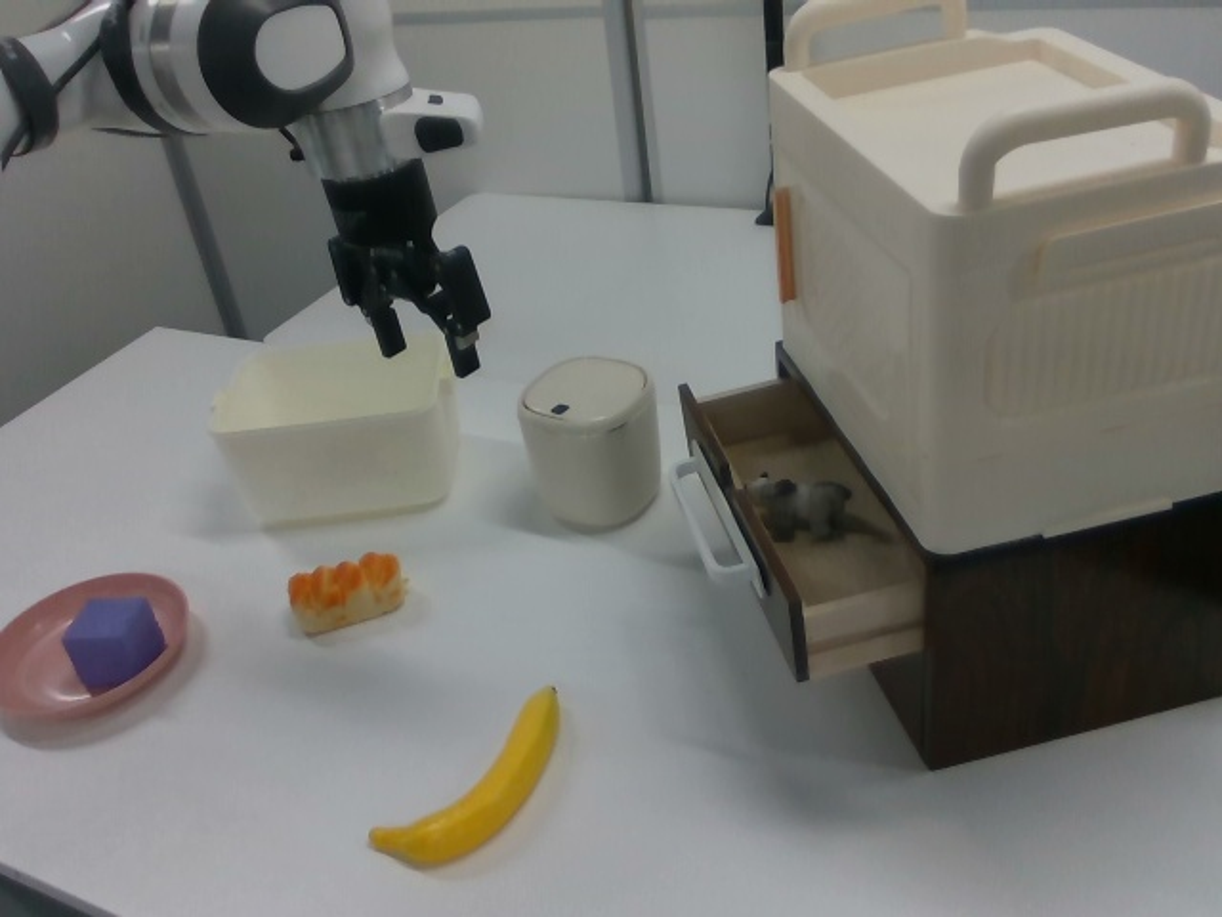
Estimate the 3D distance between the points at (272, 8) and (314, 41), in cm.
3.4
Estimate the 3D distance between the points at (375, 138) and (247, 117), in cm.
10.7
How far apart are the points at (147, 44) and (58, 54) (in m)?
0.063
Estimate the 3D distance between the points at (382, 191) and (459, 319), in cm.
10.5
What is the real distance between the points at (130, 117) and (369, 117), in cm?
15.3
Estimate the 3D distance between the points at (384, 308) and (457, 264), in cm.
12.5
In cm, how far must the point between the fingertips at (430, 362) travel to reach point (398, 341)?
4.5
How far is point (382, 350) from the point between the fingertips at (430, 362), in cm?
4.7
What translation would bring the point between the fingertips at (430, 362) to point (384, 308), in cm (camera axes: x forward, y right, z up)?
0.9, -3.9, 4.4
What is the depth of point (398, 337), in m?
0.959
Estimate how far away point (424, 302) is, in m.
0.866
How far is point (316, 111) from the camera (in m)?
0.789
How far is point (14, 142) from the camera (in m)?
0.695
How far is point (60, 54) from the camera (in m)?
0.720
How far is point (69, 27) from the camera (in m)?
0.731
